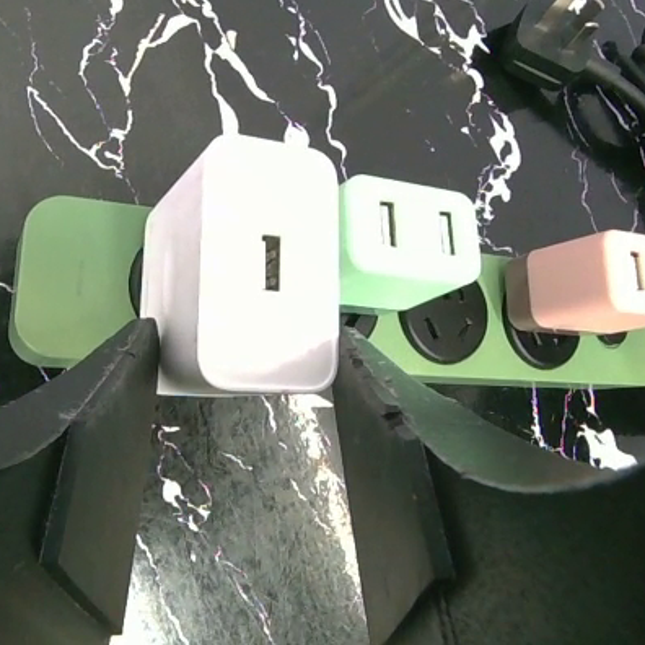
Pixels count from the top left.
Operator: Would moving the gripper leftward in the image take it from the pink plug near (603, 290) toward the green plug near (408, 241)?
Robot: yes
Operator: If I tell a helper to swap the green plug near (408, 241) with the white plug near (245, 266), in which direction would they carry the white plug near (245, 266) across the image, left or right?
Robot: right
Operator: If a sideways scanning beam hits the white plug near (245, 266) after the pink plug near (603, 290), is it travelling toward the left or right?
Robot: left
